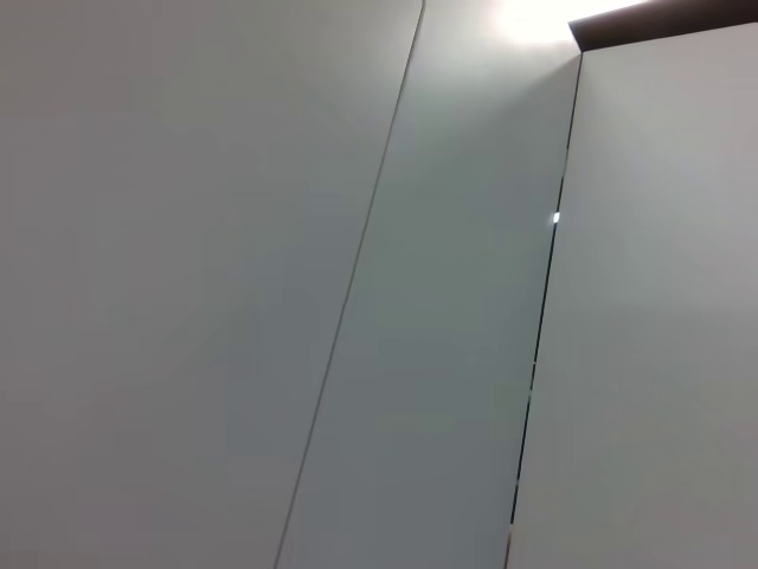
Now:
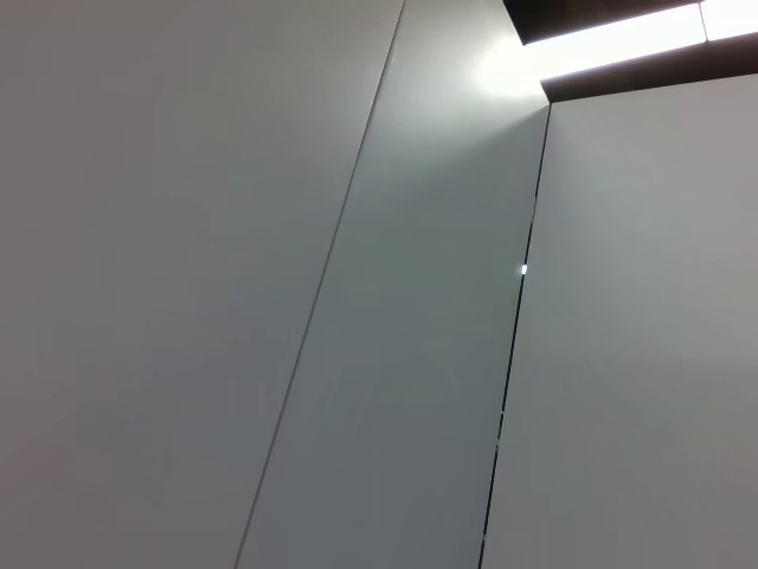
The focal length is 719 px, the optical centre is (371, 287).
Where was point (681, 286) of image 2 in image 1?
[713, 236]
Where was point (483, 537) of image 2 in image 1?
[517, 482]
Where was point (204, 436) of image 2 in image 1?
[255, 386]
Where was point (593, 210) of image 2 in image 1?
[626, 161]
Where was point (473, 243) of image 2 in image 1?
[504, 197]
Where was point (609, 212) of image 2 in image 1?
[641, 163]
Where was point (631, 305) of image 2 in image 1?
[663, 255]
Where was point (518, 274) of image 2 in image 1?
[549, 223]
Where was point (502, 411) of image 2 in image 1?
[534, 362]
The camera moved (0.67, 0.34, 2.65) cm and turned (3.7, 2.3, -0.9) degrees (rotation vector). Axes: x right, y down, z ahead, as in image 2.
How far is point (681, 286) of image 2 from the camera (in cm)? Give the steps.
Match in image 1: (713, 236)
Lens distortion: small
With the camera's turn undone = (713, 236) rotated by (-3.7, -2.3, 0.9) degrees = (678, 288)
Disparity in x = 678 − 681 = -3 px, too small to triangulate
Depth by eye ≈ 89.6 cm
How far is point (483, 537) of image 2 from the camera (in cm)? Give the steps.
Match in image 1: (517, 482)
Lens distortion: small
With the camera's turn undone = (517, 482) rotated by (-3.7, -2.3, 0.9) degrees = (486, 533)
Disparity in y = 533 − 537 = -4 px, too small to triangulate
Depth by eye ≈ 89.7 cm
